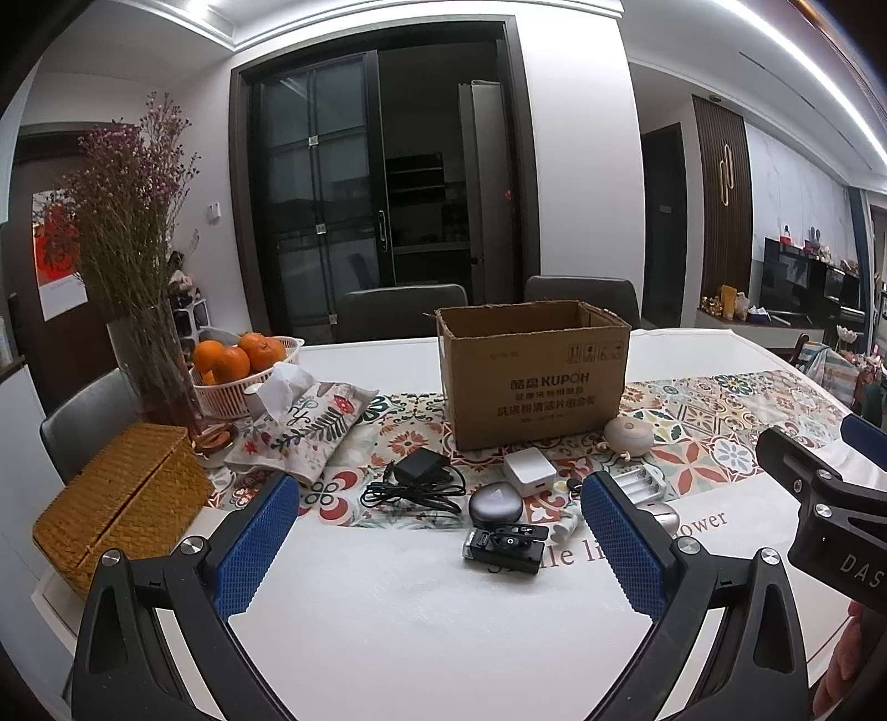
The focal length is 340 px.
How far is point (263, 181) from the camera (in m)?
1.454
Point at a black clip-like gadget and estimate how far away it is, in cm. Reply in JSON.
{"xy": [505, 549], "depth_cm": 25.9}
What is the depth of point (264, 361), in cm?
54.0
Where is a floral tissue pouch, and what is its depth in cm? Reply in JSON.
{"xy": [302, 427], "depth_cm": 39.3}
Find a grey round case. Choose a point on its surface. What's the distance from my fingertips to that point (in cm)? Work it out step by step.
Where the fingertips would meet: pixel (439, 466), depth ≈ 13.1 cm
Grey round case: pixel (495, 502), depth ≈ 30.9 cm
Forward = object depth − fingertip depth = 30.9 − 13.1 = 17.8 cm
Right of the fingertips ≈ 5.4 cm
Down from the fingertips ≈ 8.6 cm
Distance = √(forward² + right² + down²) = √(17.8² + 5.4² + 8.6²) = 20.5 cm
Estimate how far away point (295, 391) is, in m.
0.428
